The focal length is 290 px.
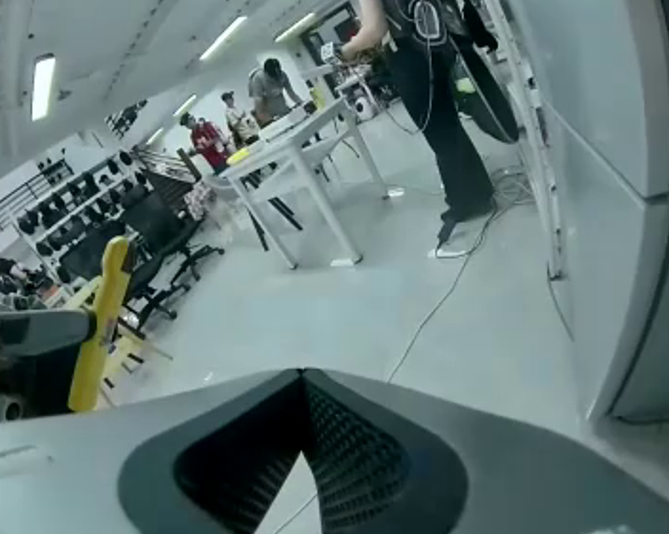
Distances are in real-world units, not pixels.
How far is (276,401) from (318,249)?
6.143ft

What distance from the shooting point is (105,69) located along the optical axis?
8.302ft

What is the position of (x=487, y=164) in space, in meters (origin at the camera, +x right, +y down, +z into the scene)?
(1.010, -0.642, 1.694)

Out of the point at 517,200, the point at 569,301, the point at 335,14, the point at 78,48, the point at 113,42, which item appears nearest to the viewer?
the point at 569,301

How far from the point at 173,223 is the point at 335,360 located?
94.59 inches

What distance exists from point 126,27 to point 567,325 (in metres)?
4.585

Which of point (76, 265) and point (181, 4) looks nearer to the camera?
point (76, 265)

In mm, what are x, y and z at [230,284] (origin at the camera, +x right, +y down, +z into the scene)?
(-826, 148, 2212)

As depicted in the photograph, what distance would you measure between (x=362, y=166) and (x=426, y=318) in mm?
2044

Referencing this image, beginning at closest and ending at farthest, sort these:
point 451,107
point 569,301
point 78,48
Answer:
point 569,301 → point 451,107 → point 78,48

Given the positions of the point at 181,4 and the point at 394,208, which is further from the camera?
the point at 181,4

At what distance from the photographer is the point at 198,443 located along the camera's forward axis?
59mm

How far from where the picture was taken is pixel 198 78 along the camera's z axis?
3507 mm

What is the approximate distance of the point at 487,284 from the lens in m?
1.097

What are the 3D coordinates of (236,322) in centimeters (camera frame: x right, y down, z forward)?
(-61.4, 35.9, 175.5)

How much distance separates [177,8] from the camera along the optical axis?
2340 millimetres

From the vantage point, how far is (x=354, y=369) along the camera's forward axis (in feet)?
3.673

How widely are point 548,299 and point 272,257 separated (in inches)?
71.26

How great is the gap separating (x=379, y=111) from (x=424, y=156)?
7.141 ft

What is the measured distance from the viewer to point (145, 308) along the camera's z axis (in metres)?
2.273

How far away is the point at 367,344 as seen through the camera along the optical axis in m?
1.179

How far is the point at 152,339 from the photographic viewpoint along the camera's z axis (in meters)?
2.119

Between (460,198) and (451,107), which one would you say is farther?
(460,198)
